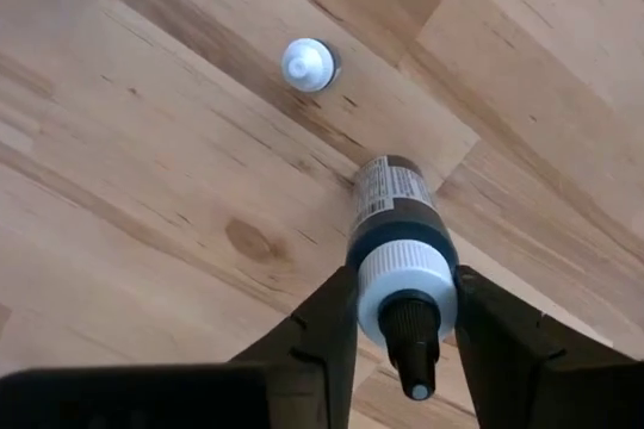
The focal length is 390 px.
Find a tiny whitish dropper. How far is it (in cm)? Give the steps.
Location: (308, 62)
Endpoints: (310, 38), (310, 92)
Size in pixels = 92 - 38 = 54 px
Physical size: about 1.7 cm
Distance from the camera = focal length * physical size / size in pixels = 390 * 1.7 / 54 = 12.3 cm
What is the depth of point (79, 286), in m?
0.212
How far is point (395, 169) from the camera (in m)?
0.157
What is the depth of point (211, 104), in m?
0.173
